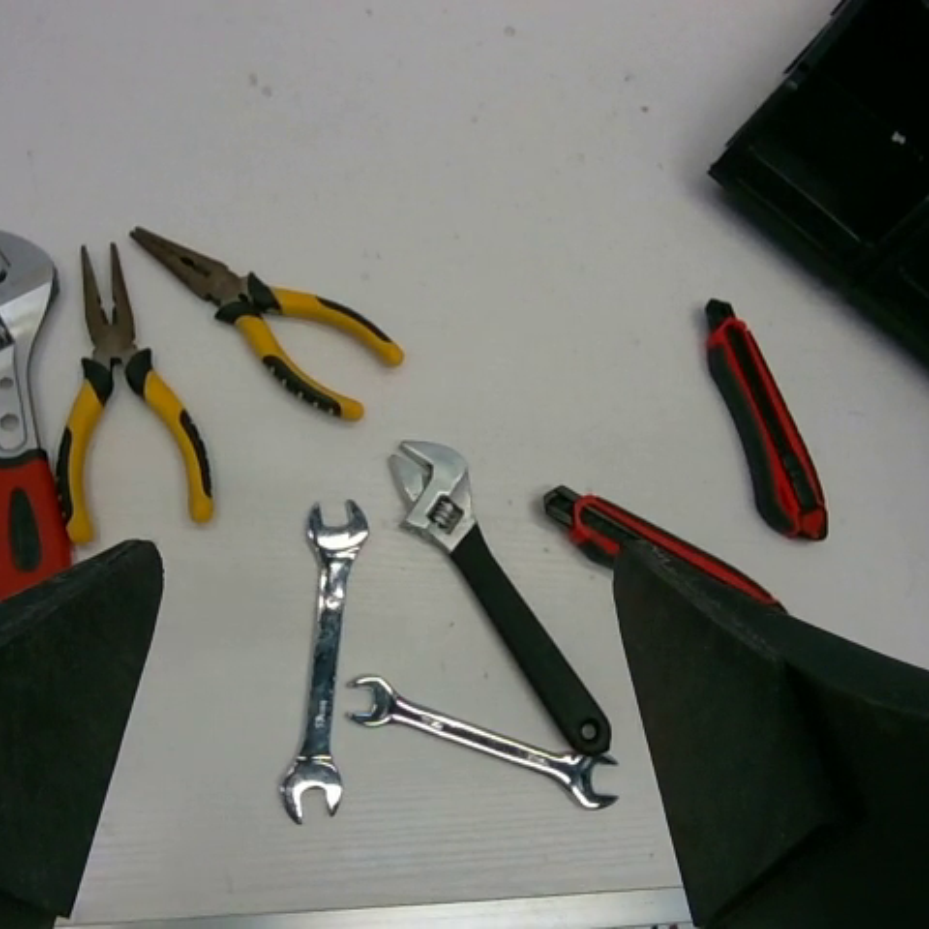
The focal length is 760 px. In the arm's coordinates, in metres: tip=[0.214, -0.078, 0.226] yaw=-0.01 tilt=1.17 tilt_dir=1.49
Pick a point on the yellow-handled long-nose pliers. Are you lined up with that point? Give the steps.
Yellow-handled long-nose pliers: pixel (266, 320)
Spot straight below the gripper: (318, 638)
Gap right in the picture ≈ -0.035 m
Gap up in the picture ≈ 0.172 m
Picture right, in the arm's axes = (cos(yaw), sin(yaw)) = (cos(-0.01), sin(-0.01)) = (1.000, -0.010)
Picture up, in the arm's axes = (-sin(yaw), cos(yaw)) = (0.010, 1.000)
Move = gap right × picture right + gap up × picture up = -0.035 × (1.000, -0.010) + 0.172 × (0.010, 1.000) = (-0.033, 0.172) m
Goal = tip + move = (0.214, -0.078) + (-0.033, 0.172) = (0.181, 0.094) m
Length of the move = √((-0.033)² + 0.172²) = 0.175 m
Lined up (within 0.02 m)? 0.175 ≥ 0.02, so no
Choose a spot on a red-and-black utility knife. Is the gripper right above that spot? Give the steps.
Red-and-black utility knife: pixel (765, 419)
Spot straight below the gripper: (318, 638)
Gap right in the picture ≈ 0.264 m
Gap up in the picture ≈ 0.133 m
Picture right, in the arm's axes = (cos(yaw), sin(yaw)) = (cos(-0.01), sin(-0.01)) = (1.000, -0.010)
Picture up, in the arm's axes = (-sin(yaw), cos(yaw)) = (0.010, 1.000)
Move = gap right × picture right + gap up × picture up = 0.264 × (1.000, -0.010) + 0.133 × (0.010, 1.000) = (0.265, 0.130) m
Goal = tip + move = (0.214, -0.078) + (0.265, 0.130) = (0.479, 0.052) m
Length of the move = √(0.265² + 0.130²) = 0.295 m
Lined up (within 0.02 m)? 0.295 ≥ 0.02, so no
